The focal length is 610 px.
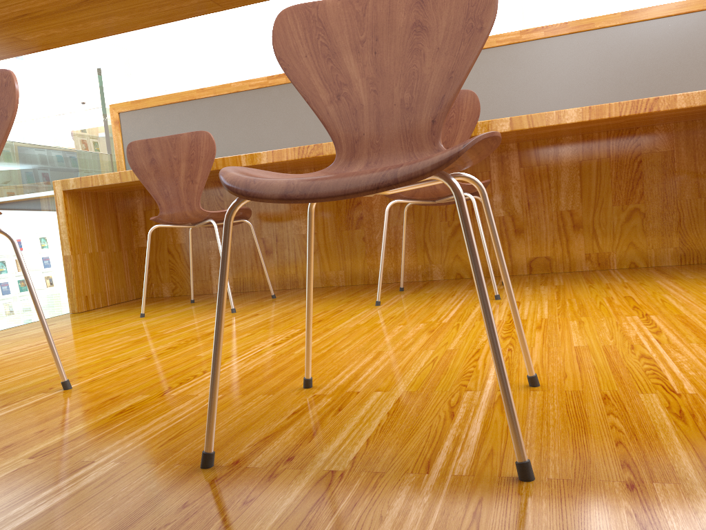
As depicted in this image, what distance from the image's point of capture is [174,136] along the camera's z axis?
2.29m

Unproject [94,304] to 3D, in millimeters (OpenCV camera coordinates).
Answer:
(-1221, 187, 2884)

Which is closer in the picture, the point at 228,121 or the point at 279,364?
the point at 279,364

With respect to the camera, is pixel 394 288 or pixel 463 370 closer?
pixel 463 370

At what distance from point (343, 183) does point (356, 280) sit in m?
2.12

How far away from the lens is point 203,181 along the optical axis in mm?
2307

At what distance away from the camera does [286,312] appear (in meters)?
2.18

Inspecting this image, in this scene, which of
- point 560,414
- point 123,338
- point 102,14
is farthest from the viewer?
point 123,338

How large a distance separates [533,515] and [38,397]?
3.53ft

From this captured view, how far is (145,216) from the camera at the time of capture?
124 inches

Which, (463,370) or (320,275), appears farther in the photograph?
(320,275)

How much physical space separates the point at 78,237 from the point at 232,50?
8.84 m

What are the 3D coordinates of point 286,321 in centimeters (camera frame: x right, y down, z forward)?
(-21, 18, 197)

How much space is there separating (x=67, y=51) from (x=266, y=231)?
842 cm

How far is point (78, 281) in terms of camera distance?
2798 millimetres

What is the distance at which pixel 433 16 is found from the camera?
3.28ft

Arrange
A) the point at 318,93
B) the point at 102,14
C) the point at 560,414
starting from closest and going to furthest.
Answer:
the point at 102,14
the point at 560,414
the point at 318,93

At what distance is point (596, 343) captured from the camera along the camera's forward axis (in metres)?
1.28

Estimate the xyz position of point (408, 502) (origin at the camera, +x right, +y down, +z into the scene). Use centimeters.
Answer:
(6, 25, 65)

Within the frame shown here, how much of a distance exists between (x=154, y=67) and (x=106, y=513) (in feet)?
37.4

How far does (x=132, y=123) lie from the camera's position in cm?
317

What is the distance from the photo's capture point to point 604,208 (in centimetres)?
249

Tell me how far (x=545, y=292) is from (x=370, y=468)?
146 centimetres
